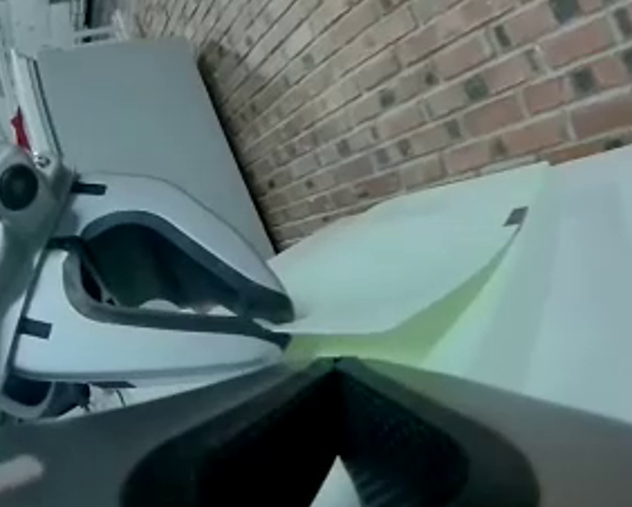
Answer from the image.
The camera is separated from pixel (279,292) by 14 centimeters.
In this image, the depth of pixel (36,189) is roughly 11 centimeters.
Comparing how far pixel (218,142) and pixel (180,375) are from the camera, the nearer is pixel (180,375).
In camera coordinates, pixel (68,198) has a depth of 13 centimeters.
Along the camera's viewing axis, pixel (498,68) is 47 centimeters out.
Pixel (581,81) appears at a camera distance of 39 centimeters.
